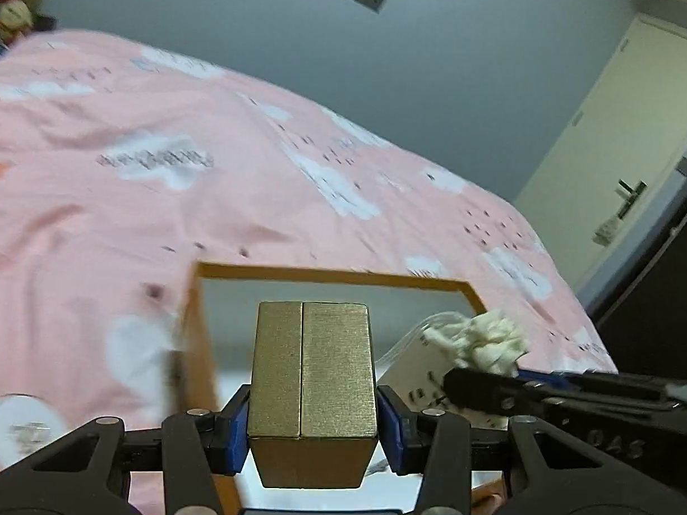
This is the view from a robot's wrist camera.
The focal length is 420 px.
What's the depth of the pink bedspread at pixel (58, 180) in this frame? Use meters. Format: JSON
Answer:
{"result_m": 0.437}
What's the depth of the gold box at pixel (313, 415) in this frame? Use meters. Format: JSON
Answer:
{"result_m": 0.123}
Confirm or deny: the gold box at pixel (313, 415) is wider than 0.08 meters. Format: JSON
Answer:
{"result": false}
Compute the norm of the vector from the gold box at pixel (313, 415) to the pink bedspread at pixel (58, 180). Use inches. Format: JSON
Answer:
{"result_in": 19.2}
